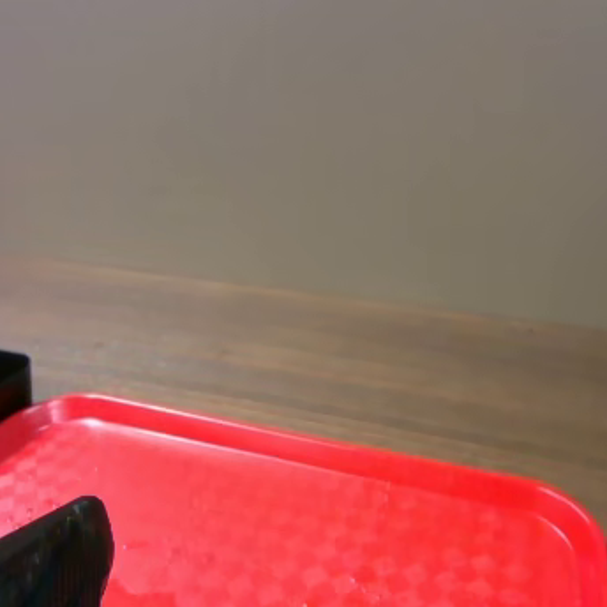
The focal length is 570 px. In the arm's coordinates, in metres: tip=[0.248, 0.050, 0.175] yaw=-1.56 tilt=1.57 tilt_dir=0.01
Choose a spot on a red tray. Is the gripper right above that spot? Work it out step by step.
Red tray: pixel (292, 535)
Where the gripper would land: below the picture
Gap right in the picture ~ -0.052 m
Gap up in the picture ~ 0.178 m
Picture right, in the arm's axes = (cos(yaw), sin(yaw)) = (cos(-1.56), sin(-1.56)) = (0.011, -1.000)
Picture up, in the arm's axes = (-sin(yaw), cos(yaw)) = (1.000, 0.011)
Move = gap right * picture right + gap up * picture up = -0.052 * (0.011, -1.000) + 0.178 * (1.000, 0.011) = (0.177, 0.054) m
Target = tip + move = (0.248, 0.050) + (0.177, 0.054) = (0.425, 0.104) m
Length of the move = sqrt(0.177**2 + 0.054**2) = 0.185 m
Lined up (within 0.02 m)? 0.185 >= 0.02, so no
